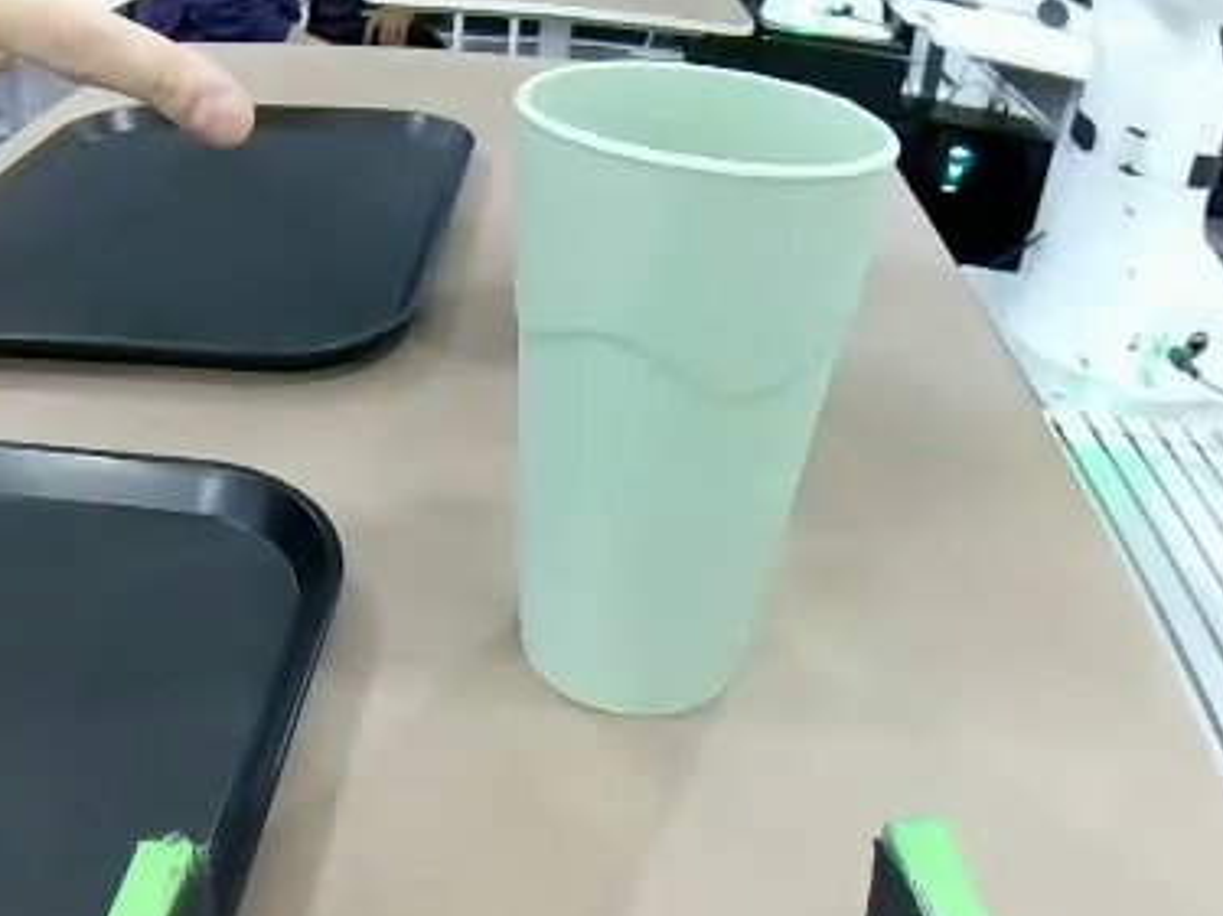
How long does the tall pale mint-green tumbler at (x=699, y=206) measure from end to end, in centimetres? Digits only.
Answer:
17.1
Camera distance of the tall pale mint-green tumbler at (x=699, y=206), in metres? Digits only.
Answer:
0.225
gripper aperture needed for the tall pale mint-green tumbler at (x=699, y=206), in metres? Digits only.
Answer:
0.071
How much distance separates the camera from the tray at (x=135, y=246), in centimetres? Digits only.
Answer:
54.7
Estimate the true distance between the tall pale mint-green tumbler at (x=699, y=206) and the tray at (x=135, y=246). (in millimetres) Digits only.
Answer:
403
